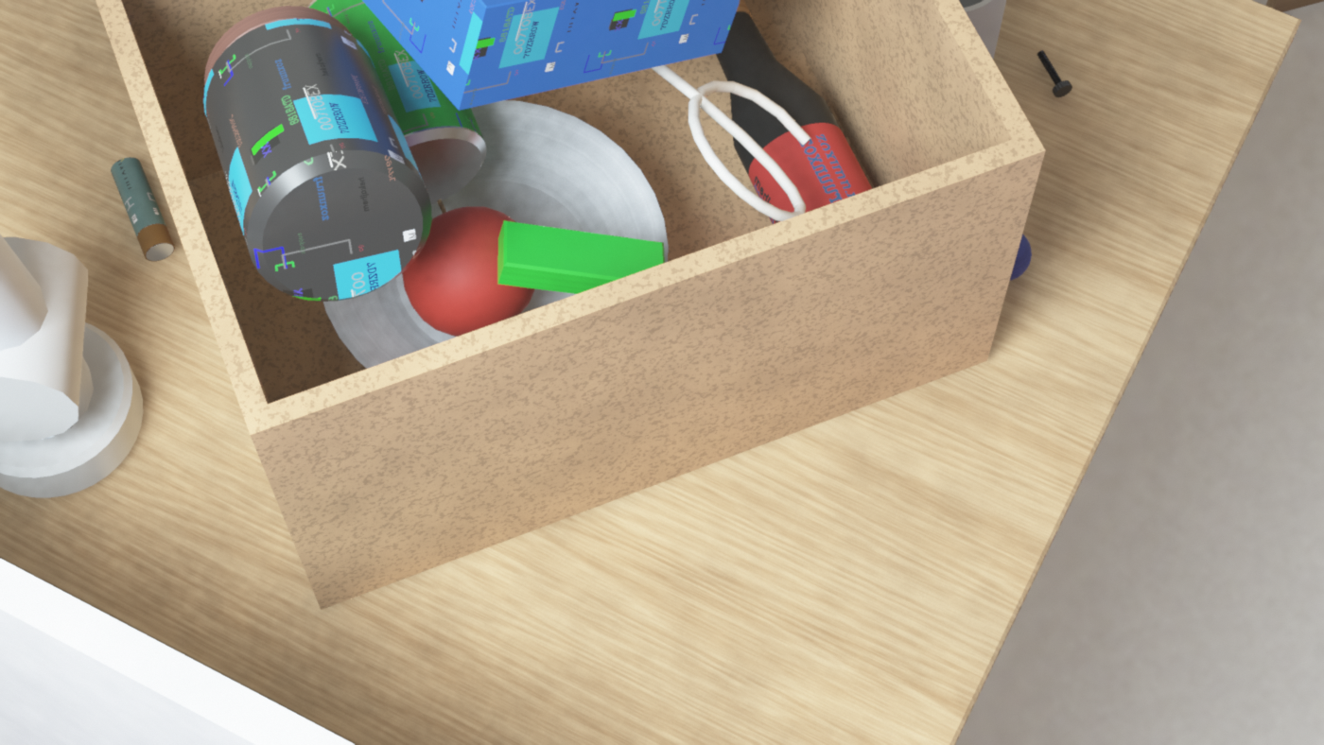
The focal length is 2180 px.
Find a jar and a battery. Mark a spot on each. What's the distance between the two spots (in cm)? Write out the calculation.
Jar: pixel (313, 156), depth ≈ 99.1 cm
Battery: pixel (142, 209), depth ≈ 127.4 cm
Difference across the image ≈ 14.6 cm
Depth difference = 127.4 - 99.1 = 28.3 cm
Total distance = sqrt(difference across the image^2 + depth difference^2) = sqrt(14.6^2 + 28.3^2) = 31.8 cm
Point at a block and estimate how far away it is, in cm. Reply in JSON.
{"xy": [569, 257], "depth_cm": 111.0}
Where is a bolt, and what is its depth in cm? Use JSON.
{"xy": [1059, 84], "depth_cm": 131.9}
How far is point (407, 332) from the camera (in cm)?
117.6
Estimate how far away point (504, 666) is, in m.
1.164
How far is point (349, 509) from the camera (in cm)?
108.5
